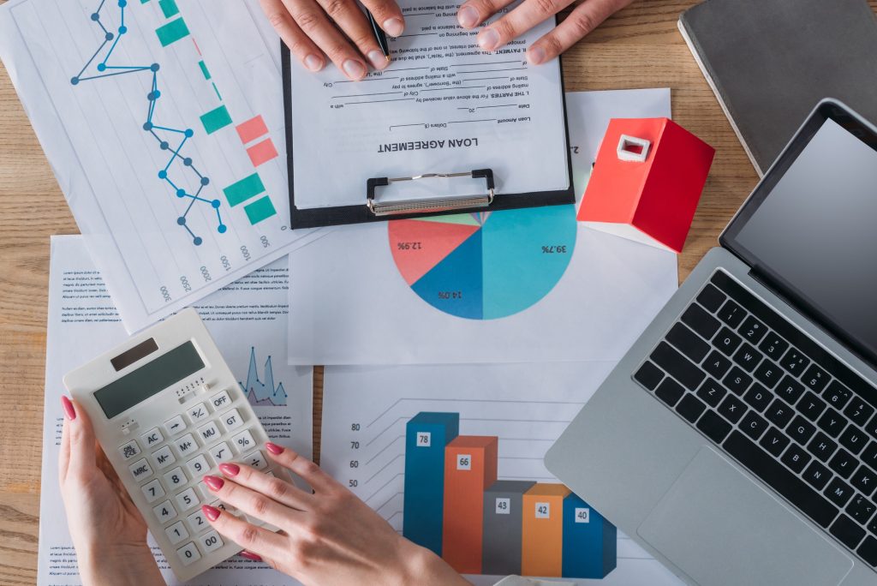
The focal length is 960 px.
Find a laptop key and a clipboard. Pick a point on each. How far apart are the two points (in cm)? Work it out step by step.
Laptop key: at (780, 479), depth ≈ 70.2 cm
Clipboard: at (412, 205), depth ≈ 76.7 cm
Difference across the image ≈ 34.0 cm
Depth difference = 76.7 - 70.2 = 6.5 cm
Distance = √(difference across the image² + depth difference²) = √(34.0² + 6.5²) = 34.6 cm
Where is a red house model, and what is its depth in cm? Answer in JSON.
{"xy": [647, 182], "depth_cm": 72.0}
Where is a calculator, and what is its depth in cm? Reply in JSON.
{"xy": [172, 432], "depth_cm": 73.4}
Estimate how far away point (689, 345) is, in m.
0.726
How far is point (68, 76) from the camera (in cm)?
79.8
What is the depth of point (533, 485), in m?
0.749
